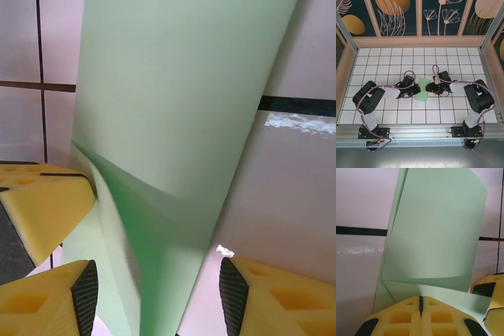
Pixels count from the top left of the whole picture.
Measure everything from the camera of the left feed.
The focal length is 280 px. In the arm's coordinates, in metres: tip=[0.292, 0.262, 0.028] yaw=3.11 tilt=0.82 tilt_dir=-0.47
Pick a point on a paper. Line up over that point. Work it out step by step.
Paper: at (174, 105)
Going straight down, the gripper lands at: (191, 255)
Error right in the picture: about -0.006 m
Error up in the picture: about 0.057 m
Picture right, in the arm's axes = (cos(yaw), sin(yaw)) = (cos(3.11), sin(3.11)) = (-1.000, 0.032)
Picture up, in the arm's axes = (-sin(yaw), cos(yaw)) = (-0.032, -1.000)
Move = error right * picture right + error up * picture up = -0.006 * (-1.000, 0.032) + 0.057 * (-0.032, -1.000) = (0.004, -0.057) m
Target = tip + move = (0.292, 0.262) + (0.004, -0.057) = (0.296, 0.205) m
Length of the move = sqrt(0.004^2 + (-0.057)^2) = 0.057 m
Already lined up (within 0.02 m)? 0.057 >= 0.02, so no
